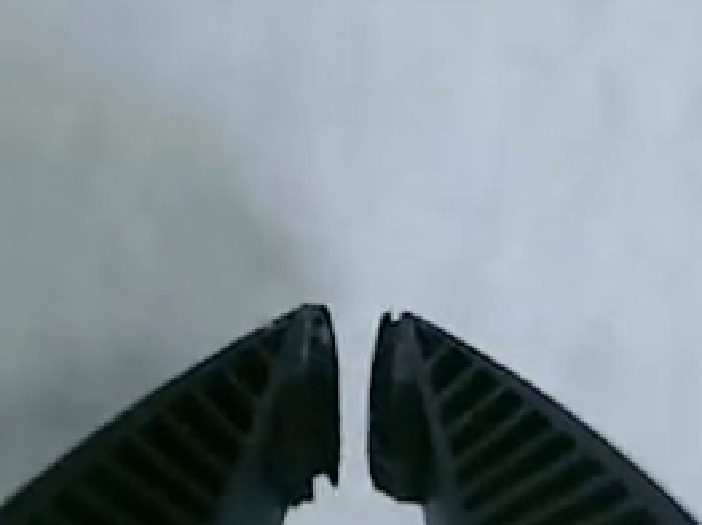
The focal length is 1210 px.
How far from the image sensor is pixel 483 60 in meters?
0.151

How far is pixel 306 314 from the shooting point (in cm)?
12.9

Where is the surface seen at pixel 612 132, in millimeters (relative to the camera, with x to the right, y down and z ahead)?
(34, -17, 157)

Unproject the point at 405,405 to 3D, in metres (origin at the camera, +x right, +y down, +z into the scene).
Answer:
(0.005, 0.013, 0.116)

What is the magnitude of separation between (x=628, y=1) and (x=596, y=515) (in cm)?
8.2

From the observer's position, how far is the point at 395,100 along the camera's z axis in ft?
0.484

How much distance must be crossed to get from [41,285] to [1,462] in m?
0.020

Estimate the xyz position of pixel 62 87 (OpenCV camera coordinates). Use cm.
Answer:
(-3.2, -2.0, 13.5)

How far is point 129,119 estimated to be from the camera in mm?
138

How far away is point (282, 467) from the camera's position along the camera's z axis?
0.380 ft

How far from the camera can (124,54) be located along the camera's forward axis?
13.7cm

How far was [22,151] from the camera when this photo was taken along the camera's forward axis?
0.441ft

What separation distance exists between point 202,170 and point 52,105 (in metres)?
0.018

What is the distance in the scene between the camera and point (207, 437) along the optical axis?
0.111 metres

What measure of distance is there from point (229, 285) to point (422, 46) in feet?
0.123

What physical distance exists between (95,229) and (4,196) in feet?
0.035

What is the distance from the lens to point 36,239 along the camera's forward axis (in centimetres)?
13.6

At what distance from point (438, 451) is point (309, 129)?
51mm
